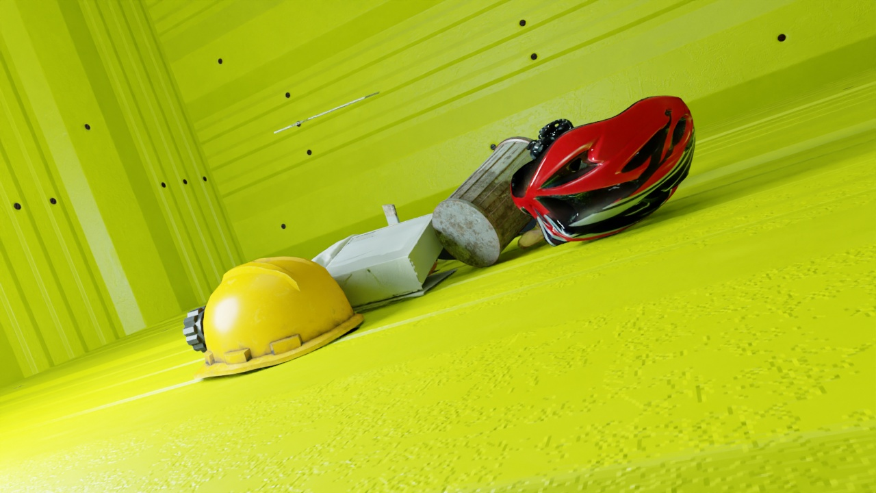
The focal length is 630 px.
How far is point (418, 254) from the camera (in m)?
1.065
